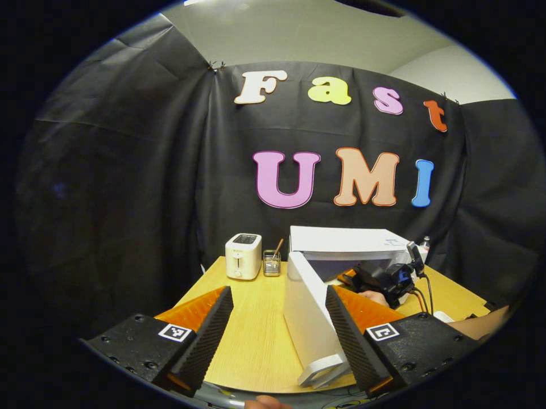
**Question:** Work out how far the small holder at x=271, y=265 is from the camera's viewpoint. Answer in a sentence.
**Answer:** I'd say 70.4 centimetres.

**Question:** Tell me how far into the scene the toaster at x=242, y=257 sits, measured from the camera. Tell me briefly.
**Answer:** 62.5 centimetres from the camera.

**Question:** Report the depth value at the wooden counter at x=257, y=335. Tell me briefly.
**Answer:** Estimated at 34.6 centimetres.

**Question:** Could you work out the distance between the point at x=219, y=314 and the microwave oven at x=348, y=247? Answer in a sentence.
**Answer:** I get 41.4 centimetres.

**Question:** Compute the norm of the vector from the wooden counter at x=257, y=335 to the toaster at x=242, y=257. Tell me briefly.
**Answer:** About 32.9 centimetres apart.

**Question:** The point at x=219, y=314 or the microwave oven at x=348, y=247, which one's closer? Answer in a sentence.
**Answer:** That's the point at x=219, y=314.

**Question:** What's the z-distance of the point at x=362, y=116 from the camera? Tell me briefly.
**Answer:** Estimated at 75.5 centimetres.

